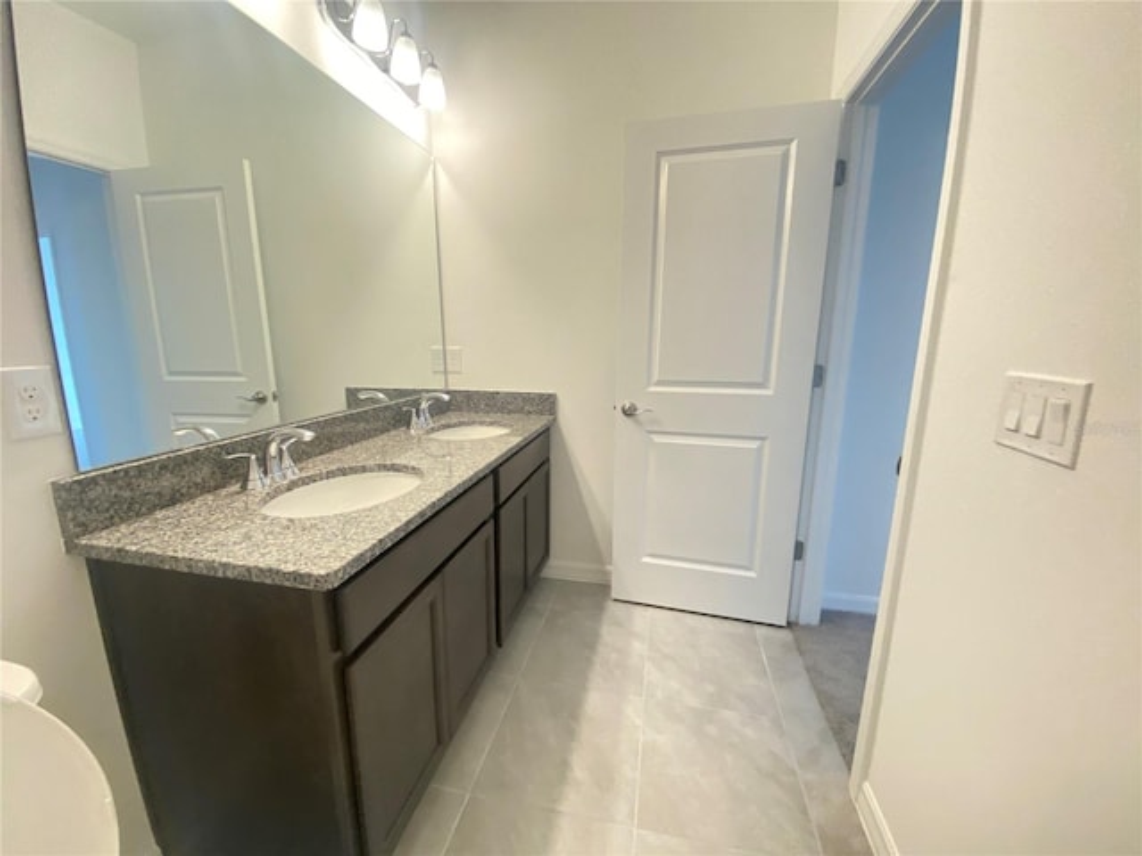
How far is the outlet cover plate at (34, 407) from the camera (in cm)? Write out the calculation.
Opposite edges: (30, 366), (30, 439)
Real size ≈ 12.4 cm
Apparent size = 439 - 366 = 73 px
Focal length ≈ 460 px
Distance = focal length · real size / apparent size = 460 · 12.4 / 73 = 78.1 cm
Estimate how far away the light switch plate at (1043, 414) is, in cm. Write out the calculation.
Opposite edges: (1053, 375), (1036, 458)
Real size ≈ 12.0 cm
Apparent size = √((1053 - 1036)² + (458 - 375)²) = 85 px
Distance = focal length · real size / apparent size = 460 · 12.0 / 85 = 64.9 cm
